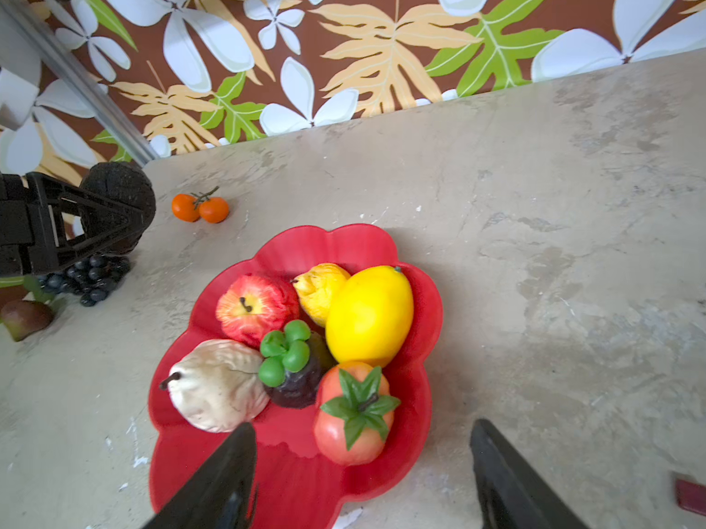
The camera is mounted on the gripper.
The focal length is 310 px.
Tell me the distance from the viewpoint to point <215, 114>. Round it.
about 67 centimeters

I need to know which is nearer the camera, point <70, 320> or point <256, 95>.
point <70, 320>

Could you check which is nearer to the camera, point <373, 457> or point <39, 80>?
point <373, 457>

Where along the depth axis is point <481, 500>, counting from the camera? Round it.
about 8 centimeters

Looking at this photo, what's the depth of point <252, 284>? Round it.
about 27 centimeters

